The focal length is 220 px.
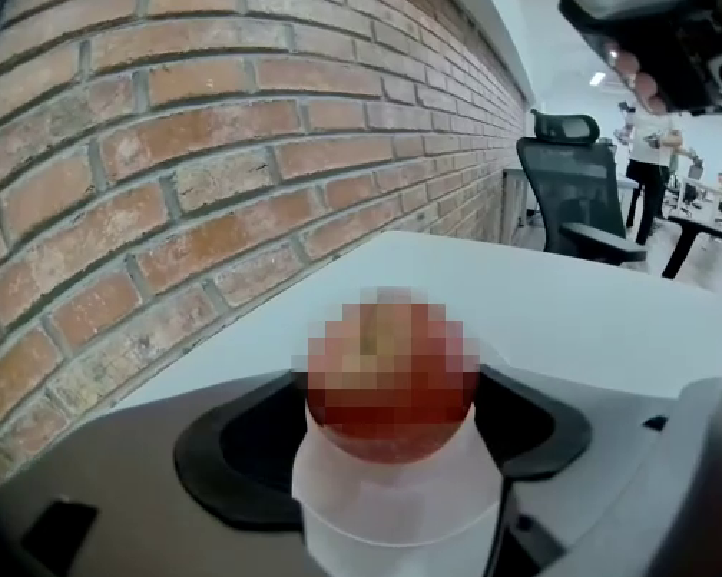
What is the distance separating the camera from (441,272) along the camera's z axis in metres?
0.25

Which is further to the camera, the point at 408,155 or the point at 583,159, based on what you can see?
the point at 583,159

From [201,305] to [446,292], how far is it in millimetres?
272

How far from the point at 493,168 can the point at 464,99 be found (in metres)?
0.48

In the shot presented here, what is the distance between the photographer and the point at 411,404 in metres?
0.08

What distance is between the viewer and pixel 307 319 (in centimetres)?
23.4

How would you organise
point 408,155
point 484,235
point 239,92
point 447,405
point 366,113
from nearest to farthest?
1. point 447,405
2. point 239,92
3. point 366,113
4. point 408,155
5. point 484,235

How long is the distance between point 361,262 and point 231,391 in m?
0.26

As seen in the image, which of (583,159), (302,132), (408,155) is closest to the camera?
(302,132)

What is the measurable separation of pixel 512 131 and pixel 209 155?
72.78 inches

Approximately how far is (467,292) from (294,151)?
0.27 meters

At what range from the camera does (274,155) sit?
23.2 cm

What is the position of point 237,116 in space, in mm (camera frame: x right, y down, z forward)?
(-145, -186, 186)

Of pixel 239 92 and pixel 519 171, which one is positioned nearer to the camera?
pixel 239 92

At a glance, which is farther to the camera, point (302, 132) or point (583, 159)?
point (583, 159)

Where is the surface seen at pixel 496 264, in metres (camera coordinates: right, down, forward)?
(0.169, -0.029, 0.237)

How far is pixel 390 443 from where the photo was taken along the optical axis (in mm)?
87

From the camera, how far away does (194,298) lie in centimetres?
21.5

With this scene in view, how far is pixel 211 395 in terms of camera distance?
0.246 ft

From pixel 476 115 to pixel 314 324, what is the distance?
930mm

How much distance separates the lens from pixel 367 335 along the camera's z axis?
9.9 centimetres

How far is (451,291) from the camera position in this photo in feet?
0.72

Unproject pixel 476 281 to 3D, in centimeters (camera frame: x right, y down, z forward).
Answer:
(13.0, -0.7, 22.2)
